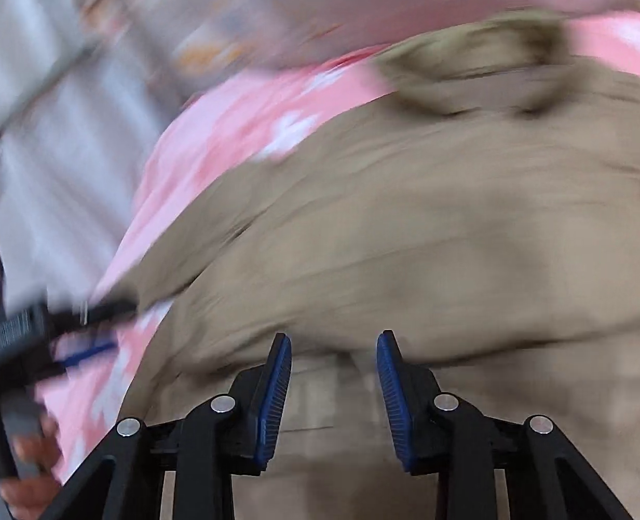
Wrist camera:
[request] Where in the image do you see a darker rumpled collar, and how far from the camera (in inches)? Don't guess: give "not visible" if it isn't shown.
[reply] column 477, row 55, 11.3 in
